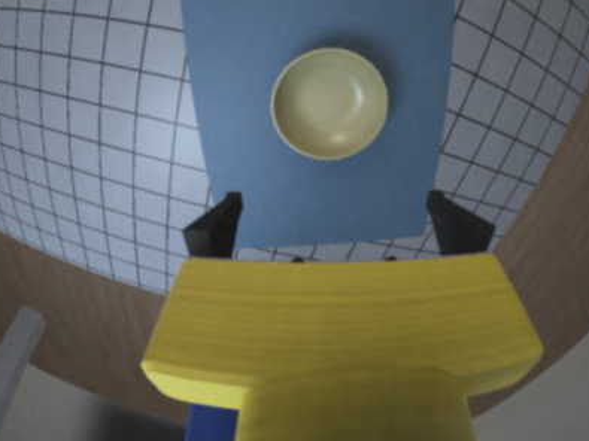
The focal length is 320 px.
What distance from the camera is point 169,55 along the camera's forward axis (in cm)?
31.9

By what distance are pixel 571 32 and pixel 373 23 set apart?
32.1 cm

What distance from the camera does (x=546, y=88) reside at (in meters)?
0.331

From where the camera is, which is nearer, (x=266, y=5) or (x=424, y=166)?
(x=266, y=5)

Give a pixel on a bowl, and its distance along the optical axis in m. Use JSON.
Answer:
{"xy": [328, 103], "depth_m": 0.355}

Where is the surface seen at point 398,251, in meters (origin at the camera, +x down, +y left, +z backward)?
(0.055, -0.174, -0.513)

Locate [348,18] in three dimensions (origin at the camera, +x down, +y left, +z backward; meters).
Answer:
(-0.221, -0.058, -0.294)

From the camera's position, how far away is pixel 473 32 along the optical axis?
0.963ft

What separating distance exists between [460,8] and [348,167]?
0.255 m

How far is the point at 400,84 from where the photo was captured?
341mm

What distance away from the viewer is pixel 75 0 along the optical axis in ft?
0.862

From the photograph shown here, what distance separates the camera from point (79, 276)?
1699mm

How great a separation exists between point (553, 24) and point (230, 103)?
0.465 metres

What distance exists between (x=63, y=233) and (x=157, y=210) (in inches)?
9.49

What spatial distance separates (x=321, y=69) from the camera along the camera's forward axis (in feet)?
1.074

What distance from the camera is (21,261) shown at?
1.682 meters

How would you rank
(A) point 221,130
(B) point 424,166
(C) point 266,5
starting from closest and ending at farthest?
(C) point 266,5
(A) point 221,130
(B) point 424,166
